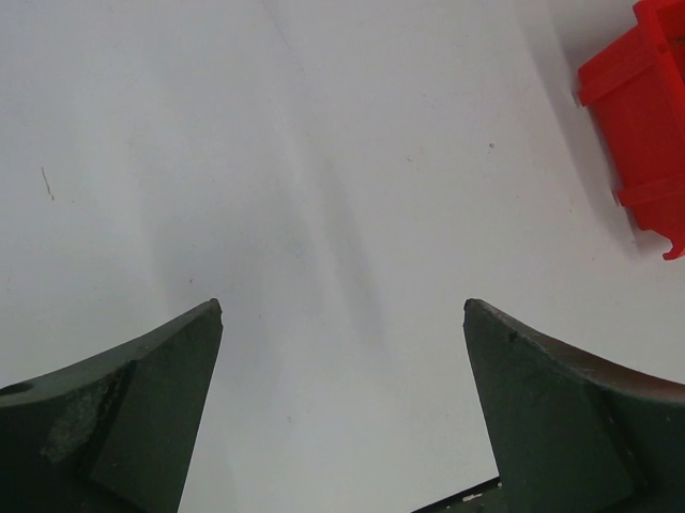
**Question:** How far in front of the tool tip does the red bin at (x=632, y=84) sit along the gripper's axis, ignoring sideways offset? In inches, please.
**Answer:** 8.2

**Question:** Does the end effector have to travel left to line up with the red bin at (x=632, y=84)? True or false?
**Answer:** false

